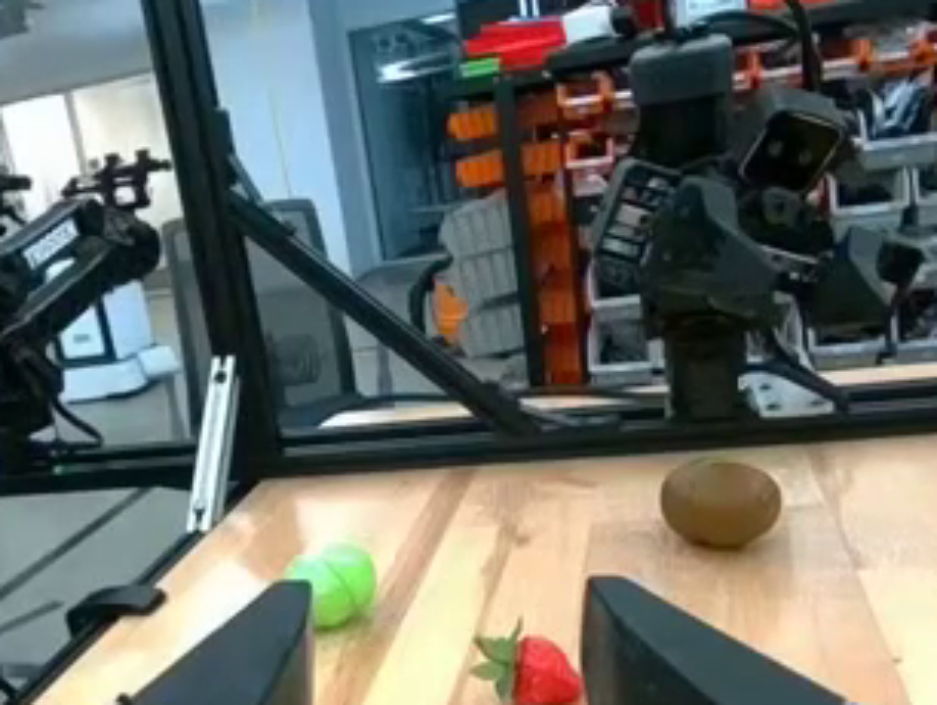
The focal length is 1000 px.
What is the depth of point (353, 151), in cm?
471.7
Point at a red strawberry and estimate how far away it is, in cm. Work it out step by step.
Location: (534, 675)
Edges: (491, 638), (564, 704)
Size in the image = √((564 - 491)² + (704 - 638)²) = 98 px
Real size ≈ 4.2 cm
Depth = focal length × real size / size in the image = 1000 × 4.2 / 98 = 42.9 cm
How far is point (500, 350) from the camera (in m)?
3.000
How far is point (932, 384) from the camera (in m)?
0.714
